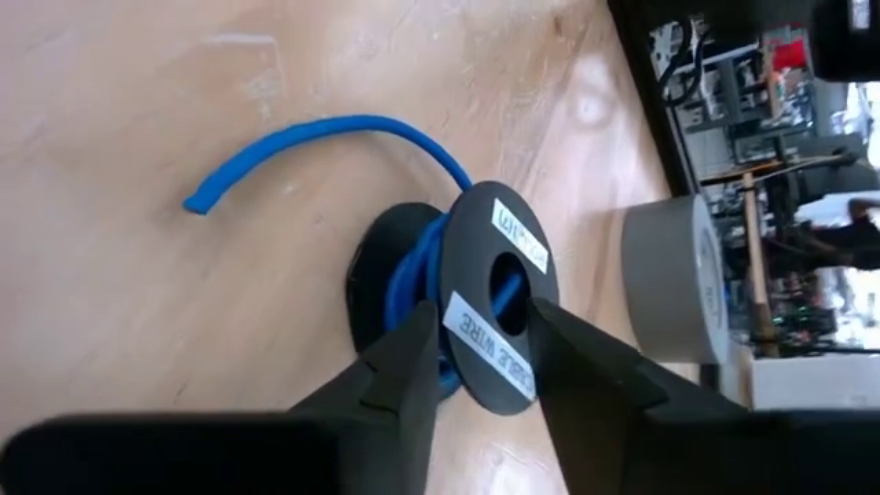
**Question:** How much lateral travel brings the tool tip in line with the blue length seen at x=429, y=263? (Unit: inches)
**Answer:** 0.5 in left

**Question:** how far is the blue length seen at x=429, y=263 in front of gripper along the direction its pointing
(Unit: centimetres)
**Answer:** Around 1.0 cm

